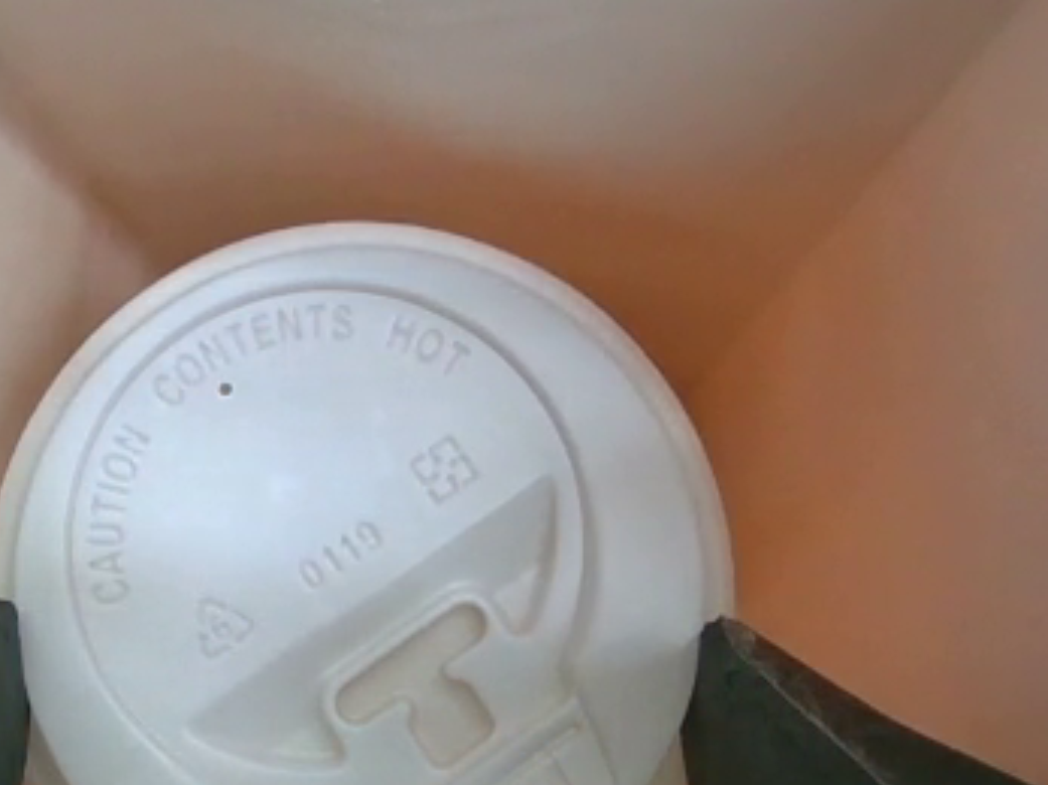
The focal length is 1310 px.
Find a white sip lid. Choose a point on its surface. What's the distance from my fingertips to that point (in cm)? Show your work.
Where the fingertips would meet: pixel (356, 649), depth: about 14.9 cm
White sip lid: pixel (357, 535), depth: about 14.1 cm
Forward = object depth - fingertip depth = 14.1 - 14.9 = -0.8 cm
Right of the fingertips: about 0.0 cm
Down from the fingertips: about -1.3 cm
Straight-line distance = sqrt(forward^2 + right^2 + down^2) = sqrt((-0.8)^2 + 0.0^2 + (-1.3)^2) = 1.5 cm
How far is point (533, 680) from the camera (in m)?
0.138
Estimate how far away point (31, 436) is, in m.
0.144
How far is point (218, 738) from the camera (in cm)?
13.8
